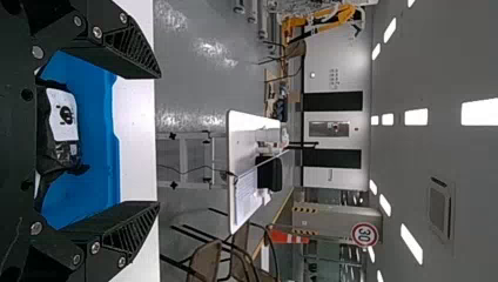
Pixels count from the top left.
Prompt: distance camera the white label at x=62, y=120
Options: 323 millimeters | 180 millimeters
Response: 323 millimeters

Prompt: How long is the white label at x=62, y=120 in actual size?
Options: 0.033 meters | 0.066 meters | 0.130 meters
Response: 0.066 meters

